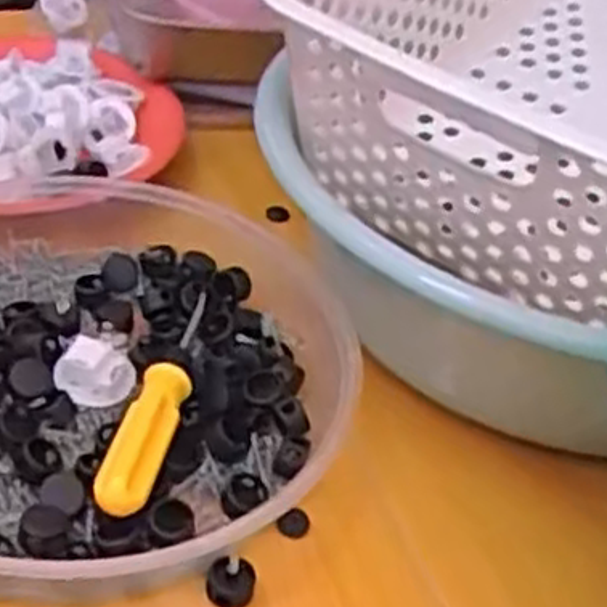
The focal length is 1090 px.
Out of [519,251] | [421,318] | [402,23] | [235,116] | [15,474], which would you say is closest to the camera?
[15,474]

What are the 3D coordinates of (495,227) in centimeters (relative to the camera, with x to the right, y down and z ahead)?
(7.4, -3.0, 43.3)

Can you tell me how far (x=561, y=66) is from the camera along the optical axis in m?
0.573

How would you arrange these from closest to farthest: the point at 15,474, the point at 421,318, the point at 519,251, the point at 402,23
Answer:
the point at 15,474 → the point at 519,251 → the point at 421,318 → the point at 402,23

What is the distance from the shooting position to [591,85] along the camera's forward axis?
0.566 metres

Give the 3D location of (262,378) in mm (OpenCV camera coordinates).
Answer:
(-18, 31, 454)

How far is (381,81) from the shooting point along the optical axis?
1.338ft

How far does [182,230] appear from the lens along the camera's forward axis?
517 mm

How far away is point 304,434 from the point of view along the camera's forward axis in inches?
17.12

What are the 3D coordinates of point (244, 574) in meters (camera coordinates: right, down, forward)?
(-0.021, 0.095, 0.386)

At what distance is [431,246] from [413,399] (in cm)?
6.6

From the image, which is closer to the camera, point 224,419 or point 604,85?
point 224,419

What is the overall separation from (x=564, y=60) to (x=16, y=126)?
294 mm

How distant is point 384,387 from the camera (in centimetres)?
46.8

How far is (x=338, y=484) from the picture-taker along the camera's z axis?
0.432 metres

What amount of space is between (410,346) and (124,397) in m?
0.129

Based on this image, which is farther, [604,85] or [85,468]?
[604,85]

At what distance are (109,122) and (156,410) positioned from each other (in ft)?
0.792

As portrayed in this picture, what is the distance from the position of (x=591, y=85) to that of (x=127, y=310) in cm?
26.4

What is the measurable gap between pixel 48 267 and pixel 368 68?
191 mm

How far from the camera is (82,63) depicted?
639mm

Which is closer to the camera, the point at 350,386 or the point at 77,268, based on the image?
the point at 350,386

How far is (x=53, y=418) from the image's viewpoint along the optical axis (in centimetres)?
42.5
